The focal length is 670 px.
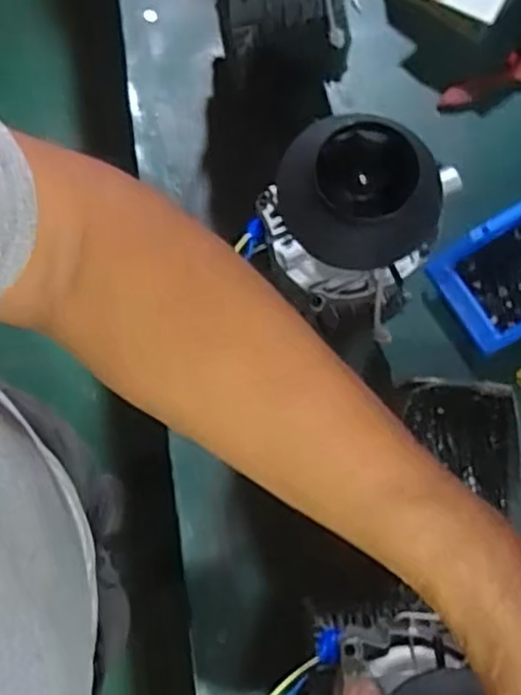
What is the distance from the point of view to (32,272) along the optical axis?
0.894 ft

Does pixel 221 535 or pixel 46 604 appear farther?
pixel 221 535

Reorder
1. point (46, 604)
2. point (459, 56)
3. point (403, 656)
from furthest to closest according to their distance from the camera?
point (459, 56), point (403, 656), point (46, 604)

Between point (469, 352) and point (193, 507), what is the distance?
1.126ft

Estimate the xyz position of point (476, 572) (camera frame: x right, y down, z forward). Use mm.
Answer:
(82, 86, 264)

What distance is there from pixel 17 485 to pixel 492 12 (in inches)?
27.25

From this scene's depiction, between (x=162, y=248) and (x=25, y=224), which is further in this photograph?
(x=162, y=248)

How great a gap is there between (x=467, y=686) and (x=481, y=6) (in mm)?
656

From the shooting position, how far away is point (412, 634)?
1.593 feet

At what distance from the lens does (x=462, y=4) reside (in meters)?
0.726

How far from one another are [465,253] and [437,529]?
0.505 meters

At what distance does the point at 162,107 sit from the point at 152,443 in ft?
2.201

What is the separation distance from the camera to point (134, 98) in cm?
78.8

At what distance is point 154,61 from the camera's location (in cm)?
80.2

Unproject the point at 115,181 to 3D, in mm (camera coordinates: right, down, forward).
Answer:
(-64, -73, 290)

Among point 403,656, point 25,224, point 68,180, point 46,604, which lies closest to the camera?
point 25,224

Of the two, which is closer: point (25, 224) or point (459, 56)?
point (25, 224)

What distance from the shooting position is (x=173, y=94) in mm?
791

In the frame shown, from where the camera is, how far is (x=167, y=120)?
790mm

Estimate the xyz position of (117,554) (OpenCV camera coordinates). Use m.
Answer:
(-0.255, 0.367, 1.202)

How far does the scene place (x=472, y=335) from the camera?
0.719m

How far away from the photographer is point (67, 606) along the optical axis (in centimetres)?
37.3

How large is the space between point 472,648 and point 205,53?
72.8 centimetres
